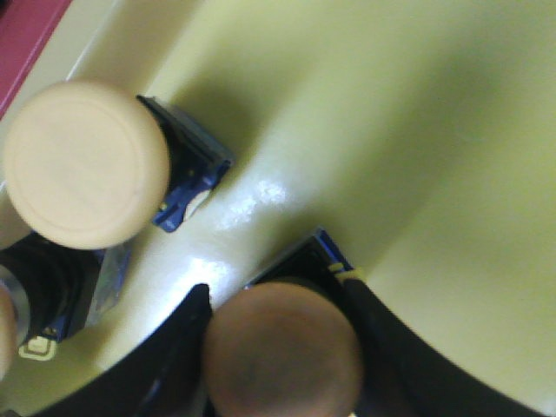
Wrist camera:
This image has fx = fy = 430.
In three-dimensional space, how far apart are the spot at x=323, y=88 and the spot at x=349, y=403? 112 millimetres.
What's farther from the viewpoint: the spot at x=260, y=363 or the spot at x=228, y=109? The spot at x=228, y=109.
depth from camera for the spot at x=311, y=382 87 millimetres.
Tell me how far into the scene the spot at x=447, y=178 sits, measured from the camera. 160 millimetres.
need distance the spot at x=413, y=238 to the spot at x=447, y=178 26 millimetres.
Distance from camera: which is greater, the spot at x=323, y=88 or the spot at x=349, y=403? The spot at x=323, y=88.
